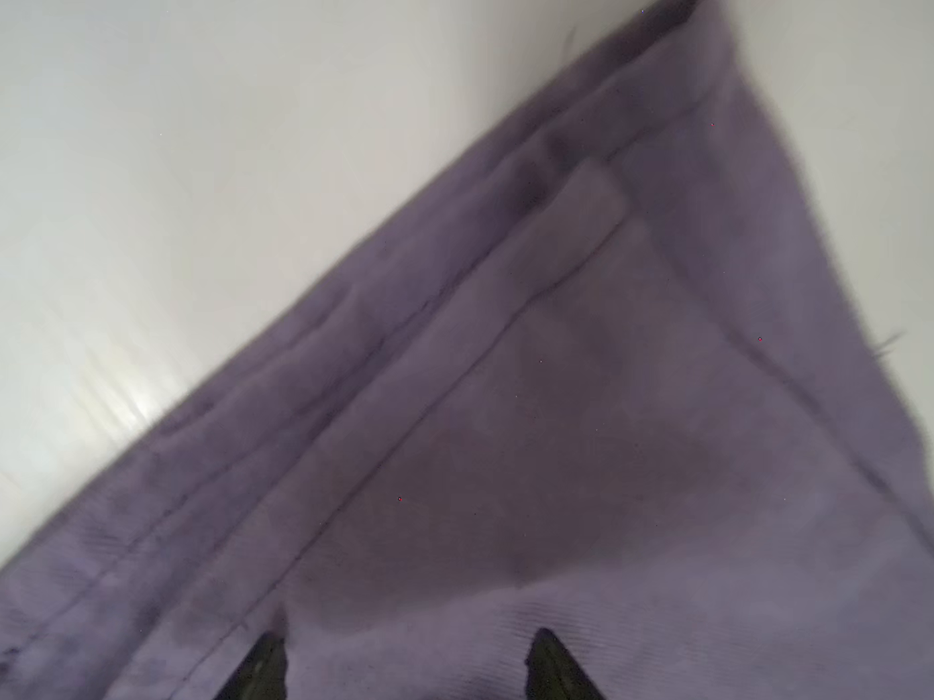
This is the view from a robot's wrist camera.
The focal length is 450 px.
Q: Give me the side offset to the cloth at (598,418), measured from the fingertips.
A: 46 mm to the right
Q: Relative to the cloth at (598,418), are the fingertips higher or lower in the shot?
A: lower
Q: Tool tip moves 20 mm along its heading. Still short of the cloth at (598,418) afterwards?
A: yes
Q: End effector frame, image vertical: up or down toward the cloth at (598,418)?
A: up
